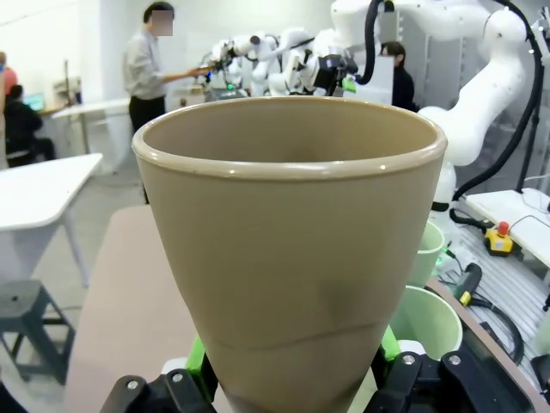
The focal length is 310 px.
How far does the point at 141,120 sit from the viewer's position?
2.06m

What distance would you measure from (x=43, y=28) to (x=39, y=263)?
10.676 feet

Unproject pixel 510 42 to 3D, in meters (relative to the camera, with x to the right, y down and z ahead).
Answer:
(0.552, -0.393, 0.496)

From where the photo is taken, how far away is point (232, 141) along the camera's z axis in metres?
0.11

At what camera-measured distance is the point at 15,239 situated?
6.603 ft

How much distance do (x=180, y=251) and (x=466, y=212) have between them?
1.18 meters

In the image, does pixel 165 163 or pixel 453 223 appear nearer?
pixel 165 163

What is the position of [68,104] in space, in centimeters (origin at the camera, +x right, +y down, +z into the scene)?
(-236.6, -123.4, 292.2)

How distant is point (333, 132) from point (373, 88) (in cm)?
211.0

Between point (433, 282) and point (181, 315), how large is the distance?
41.6 centimetres

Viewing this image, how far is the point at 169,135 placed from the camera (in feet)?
0.30

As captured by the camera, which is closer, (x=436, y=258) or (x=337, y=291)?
(x=337, y=291)

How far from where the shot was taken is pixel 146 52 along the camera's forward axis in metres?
1.80

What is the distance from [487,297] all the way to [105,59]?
3856 mm

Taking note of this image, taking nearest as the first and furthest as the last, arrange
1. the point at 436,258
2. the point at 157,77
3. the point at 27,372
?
the point at 436,258 → the point at 27,372 → the point at 157,77

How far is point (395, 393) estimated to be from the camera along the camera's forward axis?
0.07 metres

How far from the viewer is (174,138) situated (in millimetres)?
95

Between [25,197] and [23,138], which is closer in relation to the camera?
[25,197]

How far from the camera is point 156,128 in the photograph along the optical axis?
0.284 feet

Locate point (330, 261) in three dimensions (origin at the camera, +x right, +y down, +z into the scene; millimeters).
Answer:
(11, 9, 58)

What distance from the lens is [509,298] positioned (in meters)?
0.63

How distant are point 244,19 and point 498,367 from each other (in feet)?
15.81

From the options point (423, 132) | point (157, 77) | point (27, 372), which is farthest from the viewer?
point (157, 77)
